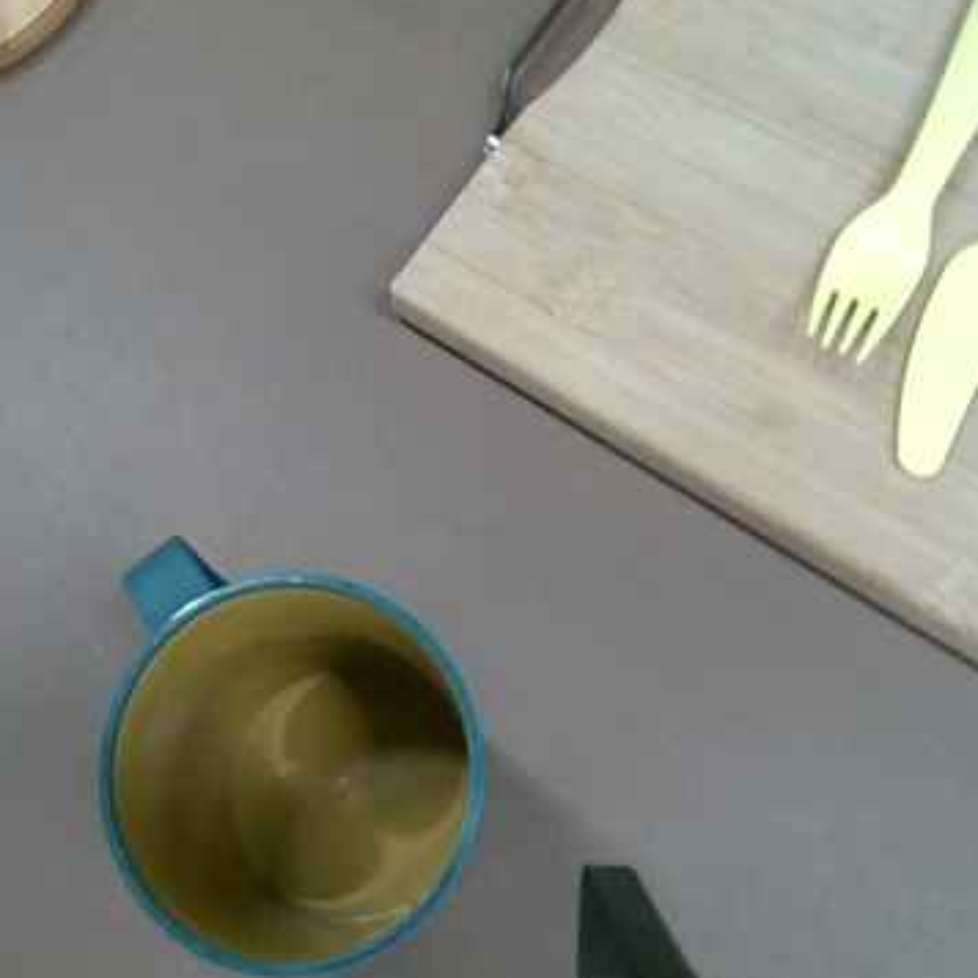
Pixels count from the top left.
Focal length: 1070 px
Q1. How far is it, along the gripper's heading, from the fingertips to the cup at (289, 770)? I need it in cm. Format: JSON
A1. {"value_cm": 15}

